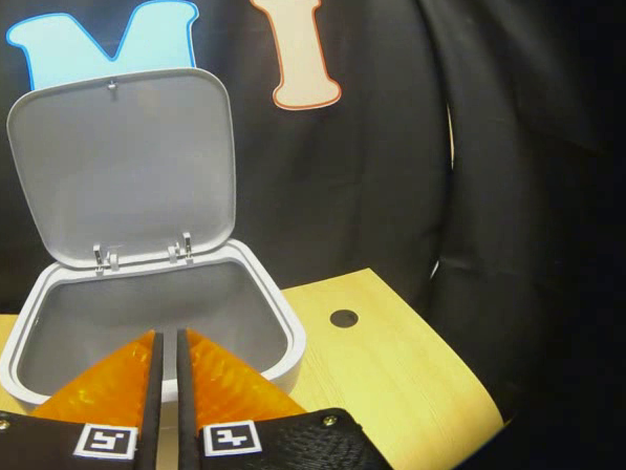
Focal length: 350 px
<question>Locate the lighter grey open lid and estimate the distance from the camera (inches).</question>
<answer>(121, 168), 9.7 in</answer>
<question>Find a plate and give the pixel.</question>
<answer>I can't answer that: there isn't a plate in the photo.</answer>
